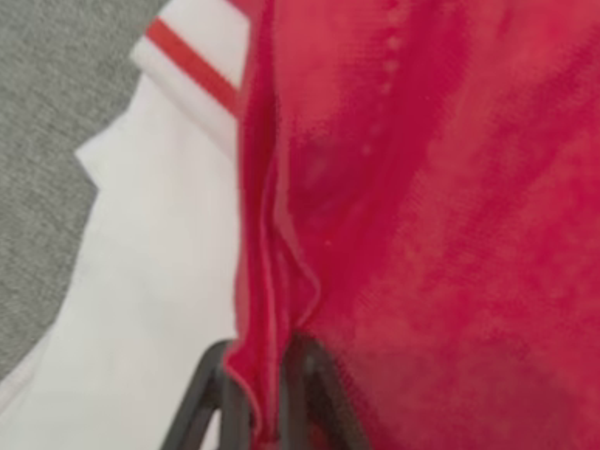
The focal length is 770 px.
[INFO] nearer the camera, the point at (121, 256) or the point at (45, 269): The point at (121, 256)
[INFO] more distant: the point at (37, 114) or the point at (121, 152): The point at (37, 114)
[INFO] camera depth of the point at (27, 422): 13 cm
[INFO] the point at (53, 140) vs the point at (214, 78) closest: The point at (214, 78)
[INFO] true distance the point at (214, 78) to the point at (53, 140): 5 cm
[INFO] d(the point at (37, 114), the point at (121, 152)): 4 cm
